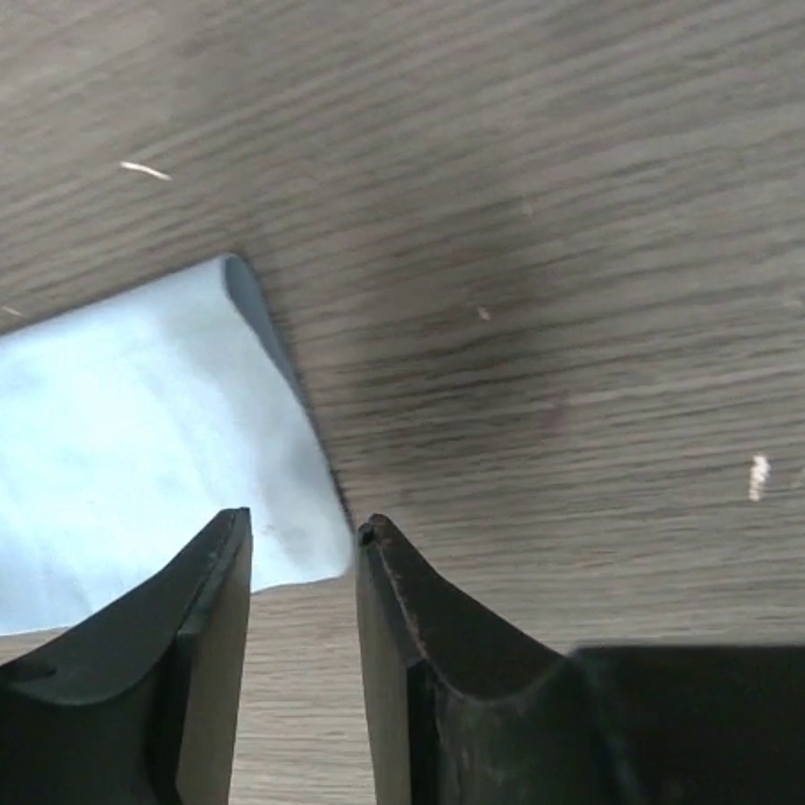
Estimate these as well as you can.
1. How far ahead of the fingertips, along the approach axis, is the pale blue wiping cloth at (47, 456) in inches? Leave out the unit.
1.3
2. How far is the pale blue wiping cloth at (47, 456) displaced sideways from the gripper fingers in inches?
left by 2.4
